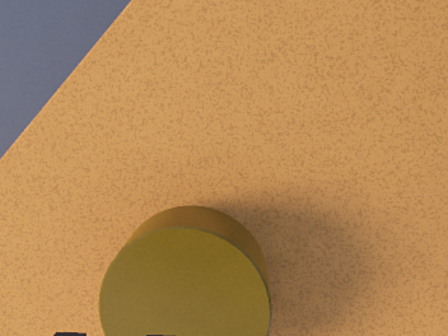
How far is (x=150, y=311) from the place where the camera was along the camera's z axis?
17.0cm

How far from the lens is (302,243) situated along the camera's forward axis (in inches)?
7.77

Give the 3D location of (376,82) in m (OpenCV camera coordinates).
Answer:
(0.046, -0.026, 0.189)

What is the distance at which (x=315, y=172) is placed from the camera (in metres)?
0.194

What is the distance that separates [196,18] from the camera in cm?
18.9

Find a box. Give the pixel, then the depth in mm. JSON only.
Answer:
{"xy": [281, 123], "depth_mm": 192}

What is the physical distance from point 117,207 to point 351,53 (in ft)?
0.293

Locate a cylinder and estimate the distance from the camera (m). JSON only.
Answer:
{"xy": [190, 293], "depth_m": 0.169}

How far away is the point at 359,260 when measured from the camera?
197 millimetres

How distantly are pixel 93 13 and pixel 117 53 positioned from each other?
3.2 cm

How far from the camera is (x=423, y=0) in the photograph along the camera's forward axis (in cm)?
18.6

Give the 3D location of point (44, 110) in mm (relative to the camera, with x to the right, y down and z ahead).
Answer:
(-60, -19, 194)

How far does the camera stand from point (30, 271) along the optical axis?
0.663 ft

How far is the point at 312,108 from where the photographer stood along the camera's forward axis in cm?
19.1
